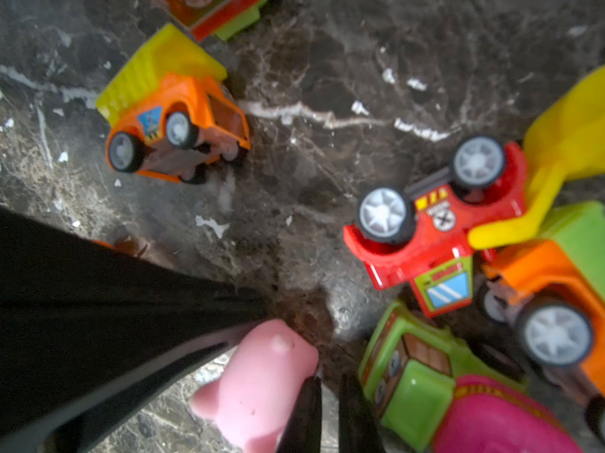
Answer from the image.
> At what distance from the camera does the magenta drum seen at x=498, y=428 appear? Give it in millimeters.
Somewhere near 51 mm.
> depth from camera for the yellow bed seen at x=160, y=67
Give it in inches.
I'd estimate 3.8 in.
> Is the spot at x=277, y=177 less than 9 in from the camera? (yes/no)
Yes.
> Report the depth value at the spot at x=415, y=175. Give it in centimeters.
It's 8.5 cm away.
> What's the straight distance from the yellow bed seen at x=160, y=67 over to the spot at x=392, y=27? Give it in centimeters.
approx 7.9 cm
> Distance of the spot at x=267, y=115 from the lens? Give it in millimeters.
Somewhere near 106 mm.
